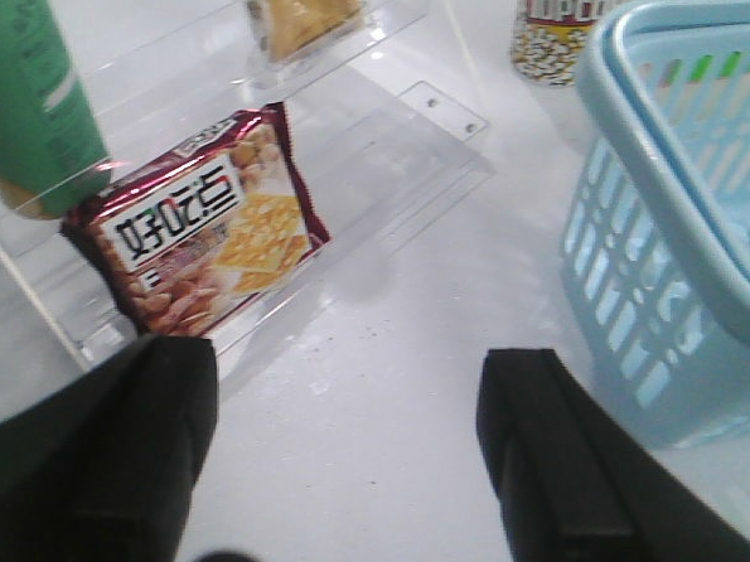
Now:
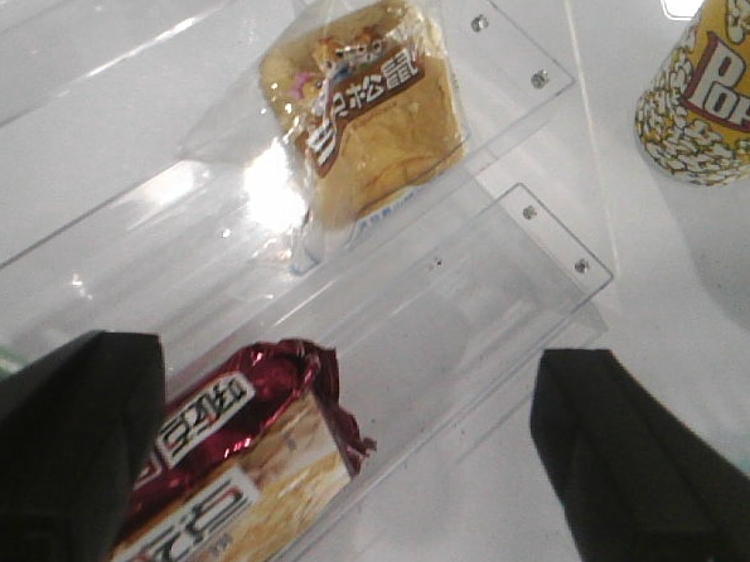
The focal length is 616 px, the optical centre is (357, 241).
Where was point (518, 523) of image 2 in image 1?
[438, 284]
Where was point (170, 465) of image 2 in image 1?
[185, 157]
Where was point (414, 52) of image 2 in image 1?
out of view
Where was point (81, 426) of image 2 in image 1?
on the gripper
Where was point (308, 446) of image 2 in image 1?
[273, 173]
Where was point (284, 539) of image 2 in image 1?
[267, 279]
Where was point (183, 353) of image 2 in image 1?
hidden
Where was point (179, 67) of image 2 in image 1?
[184, 49]
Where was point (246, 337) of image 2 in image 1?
hidden
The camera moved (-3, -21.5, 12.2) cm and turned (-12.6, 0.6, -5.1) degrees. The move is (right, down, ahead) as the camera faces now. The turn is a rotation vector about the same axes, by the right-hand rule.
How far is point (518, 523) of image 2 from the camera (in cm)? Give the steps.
Same point in image 1: (438, 284)
Lens distortion: small
Without the rotation = (438, 284) rotated by (12.6, -0.6, 5.1) degrees = (434, 155)
Shift in y = 155 - 523 = -368 px
Pixels from centre = 155 - 241 = -86 px
Depth = (focal length * move down - pixels from centre * move ahead) / shift = (616 * (-21.5) - (-86) * 12.2) / (-368) = (-13244 - (-1049.2)) / (-368) = -12194.8 / (-368) = 33.1 cm
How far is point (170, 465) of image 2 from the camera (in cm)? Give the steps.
Same point in image 1: (185, 157)
Lens distortion: small
Without the rotation = (185, 157) rotated by (12.6, -0.6, 5.1) degrees = (182, -5)
Shift in y = -5 - 465 = -470 px
Pixels from centre = -5 - 241 = -246 px
Depth = (focal length * move down - pixels from centre * move ahead) / shift = (616 * (-21.5) - (-246) * 12.2) / (-470) = (-13244 - (-3001.2)) / (-470) = -10242.8 / (-470) = 21.8 cm
